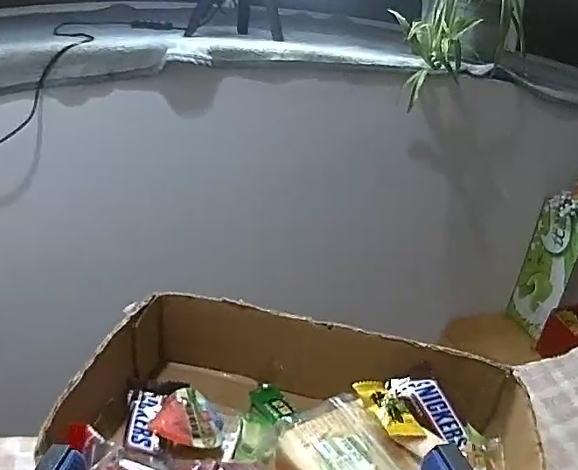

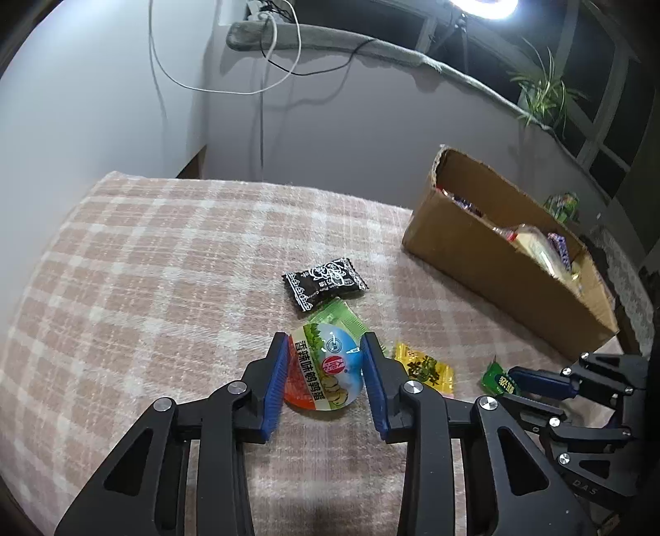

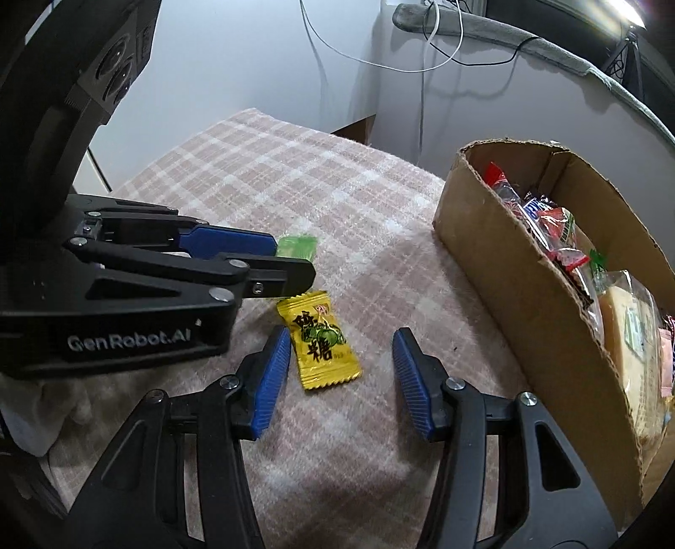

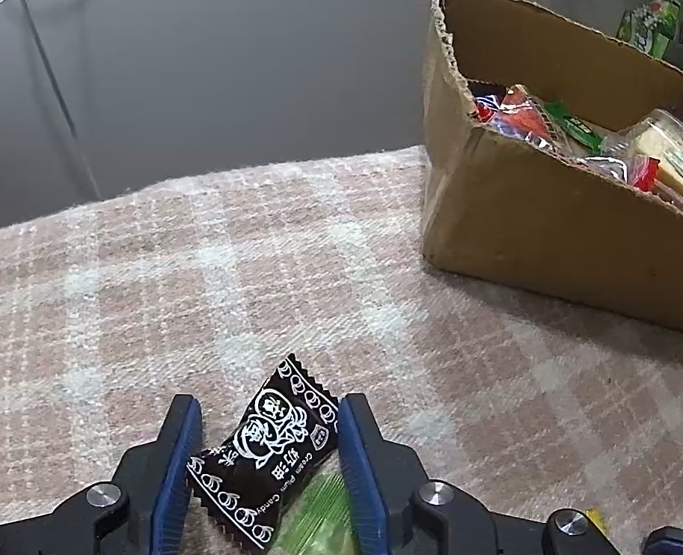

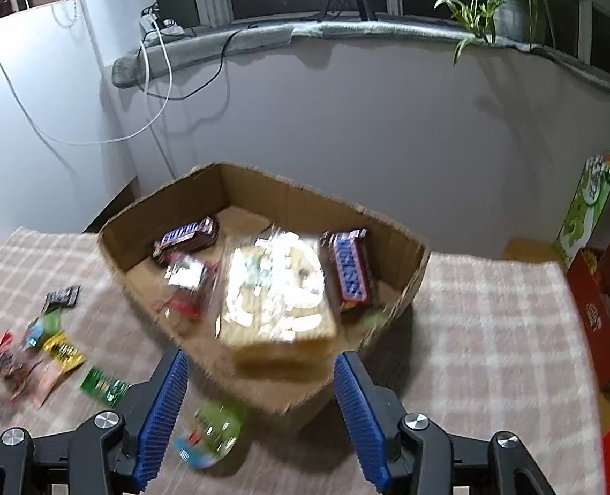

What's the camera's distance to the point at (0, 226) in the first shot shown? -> It's 60.0 centimetres away.
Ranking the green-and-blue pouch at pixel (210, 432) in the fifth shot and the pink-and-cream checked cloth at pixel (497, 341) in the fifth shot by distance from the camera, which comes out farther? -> The pink-and-cream checked cloth is the more distant one.
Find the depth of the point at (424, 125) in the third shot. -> Looks like 53.3 centimetres.
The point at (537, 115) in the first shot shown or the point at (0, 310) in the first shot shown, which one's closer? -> The point at (0, 310) in the first shot shown, I think.
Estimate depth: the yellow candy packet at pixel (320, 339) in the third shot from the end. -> I'd estimate 11.7 centimetres.
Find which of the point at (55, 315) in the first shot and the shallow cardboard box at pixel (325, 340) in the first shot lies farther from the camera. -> The more distant is the point at (55, 315) in the first shot.
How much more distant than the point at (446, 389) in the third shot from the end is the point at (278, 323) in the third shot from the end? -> 5.6 centimetres.
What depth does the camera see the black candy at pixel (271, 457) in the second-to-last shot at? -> I'd estimate 10.7 centimetres.
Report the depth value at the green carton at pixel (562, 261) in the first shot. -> The camera is 83.4 centimetres from the green carton at pixel (562, 261) in the first shot.
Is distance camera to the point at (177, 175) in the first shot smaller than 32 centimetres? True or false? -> false
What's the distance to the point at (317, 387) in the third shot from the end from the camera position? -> Estimated at 10.5 centimetres.
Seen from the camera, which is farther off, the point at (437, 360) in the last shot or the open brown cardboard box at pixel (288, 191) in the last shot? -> The open brown cardboard box at pixel (288, 191) in the last shot is further.
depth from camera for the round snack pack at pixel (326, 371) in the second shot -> Roughly 10.5 centimetres.
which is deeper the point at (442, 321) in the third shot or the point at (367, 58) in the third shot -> The point at (367, 58) in the third shot is further.
